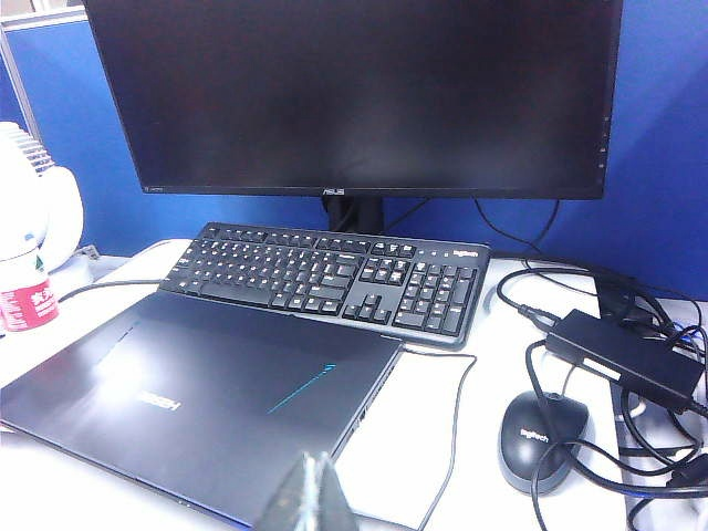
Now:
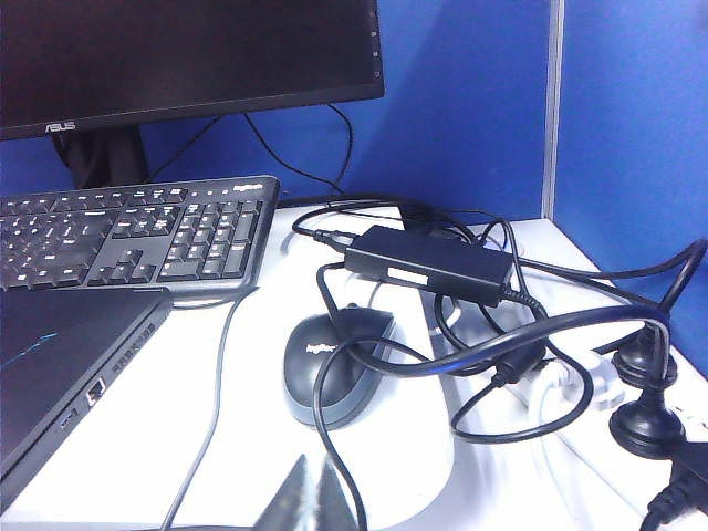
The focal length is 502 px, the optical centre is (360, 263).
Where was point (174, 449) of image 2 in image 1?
[419, 478]
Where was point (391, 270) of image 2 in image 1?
[587, 360]
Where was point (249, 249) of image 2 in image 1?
[464, 312]
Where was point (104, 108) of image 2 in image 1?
[368, 183]
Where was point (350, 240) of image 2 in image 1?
[551, 322]
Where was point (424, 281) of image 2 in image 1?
[616, 377]
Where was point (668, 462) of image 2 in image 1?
out of view
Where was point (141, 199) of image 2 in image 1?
[380, 250]
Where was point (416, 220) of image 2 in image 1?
[610, 290]
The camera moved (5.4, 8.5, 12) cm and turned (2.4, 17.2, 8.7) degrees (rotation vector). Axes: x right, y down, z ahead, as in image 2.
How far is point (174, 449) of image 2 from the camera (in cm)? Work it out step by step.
Same point in image 1: (419, 478)
Lens distortion: small
Without the rotation = (419, 478) rotated by (-2.4, -17.2, -8.7) degrees = (302, 503)
Parallax in x = 302 − 174 = 128 px
Pixels from centre = 302 − 360 = -58 px
Depth = (focal length × move right − pixels from centre × move ahead) / parallax = (502 × 5.4 − (-58) × 12) / 128 = (2710.8 − (-696)) / 128 = 3406.8 / 128 = 26.6 cm
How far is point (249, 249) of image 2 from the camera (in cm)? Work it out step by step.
Same point in image 1: (464, 312)
Lens distortion: small
Without the rotation = (464, 312) rotated by (-2.4, -17.2, -8.7) degrees = (320, 328)
Parallax in y = 328 − 249 = 79 px
Pixels from centre = 328 − 263 = 65 px
Depth = (focal length × move down − pixels from centre × move ahead) / parallax = (502 × 8.5 − 65 × 12) / 79 = (4267 − 780) / 79 = 3487 / 79 = 44.1 cm
